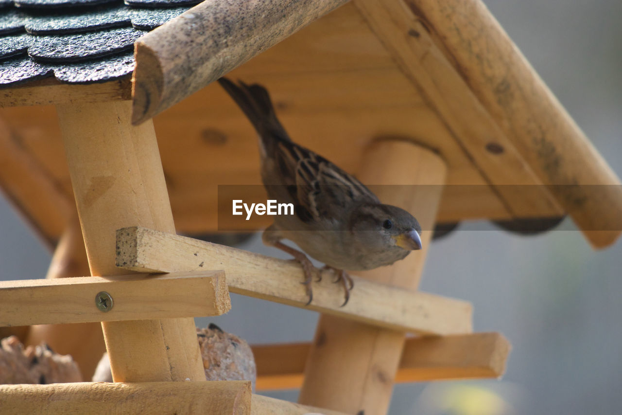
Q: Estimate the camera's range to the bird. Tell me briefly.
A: Roughly 0.590 metres from the viewpoint.
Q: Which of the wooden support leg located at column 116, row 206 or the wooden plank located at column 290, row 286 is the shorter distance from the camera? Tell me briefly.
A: Pretty sure it's the wooden support leg.
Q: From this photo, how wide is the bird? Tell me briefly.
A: 0.061 metres wide.
